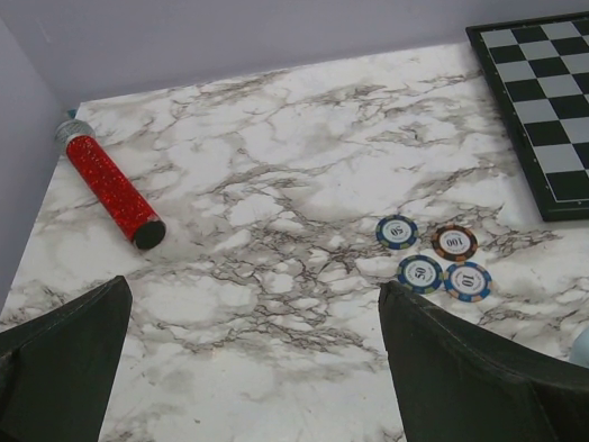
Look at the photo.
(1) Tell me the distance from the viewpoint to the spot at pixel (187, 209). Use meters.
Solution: ~0.485 metres
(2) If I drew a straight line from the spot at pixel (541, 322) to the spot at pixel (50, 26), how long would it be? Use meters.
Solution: ~0.656 metres
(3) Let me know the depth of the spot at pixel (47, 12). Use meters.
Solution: ~0.554 metres
